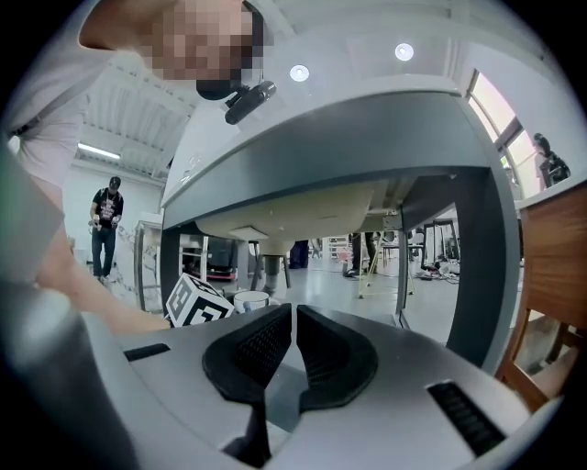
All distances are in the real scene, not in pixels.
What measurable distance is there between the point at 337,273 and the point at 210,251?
1660 millimetres

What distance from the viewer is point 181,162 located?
4.066 ft

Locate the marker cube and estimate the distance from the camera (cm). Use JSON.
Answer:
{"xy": [197, 304], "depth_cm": 15.9}

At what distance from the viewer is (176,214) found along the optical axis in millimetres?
281

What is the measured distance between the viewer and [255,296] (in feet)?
0.921

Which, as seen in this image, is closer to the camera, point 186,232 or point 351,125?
point 351,125

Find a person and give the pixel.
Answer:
(104, 230)

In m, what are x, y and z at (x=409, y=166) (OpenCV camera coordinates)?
(0.081, -0.049, 0.076)

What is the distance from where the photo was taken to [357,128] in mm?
92

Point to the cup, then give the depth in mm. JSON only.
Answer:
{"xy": [249, 300], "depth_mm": 258}

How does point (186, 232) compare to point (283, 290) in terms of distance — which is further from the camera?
point (283, 290)

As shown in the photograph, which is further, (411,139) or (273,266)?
(273,266)

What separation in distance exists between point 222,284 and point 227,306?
1074mm

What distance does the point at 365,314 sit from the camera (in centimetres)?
59.2

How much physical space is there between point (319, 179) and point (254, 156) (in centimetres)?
9.2

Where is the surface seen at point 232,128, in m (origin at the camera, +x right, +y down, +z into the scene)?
(-1.465, -2.496, 2.602)

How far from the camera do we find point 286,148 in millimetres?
126

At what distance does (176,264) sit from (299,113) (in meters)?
0.535

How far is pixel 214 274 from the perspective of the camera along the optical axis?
3.784 feet

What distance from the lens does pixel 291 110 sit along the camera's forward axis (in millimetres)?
123
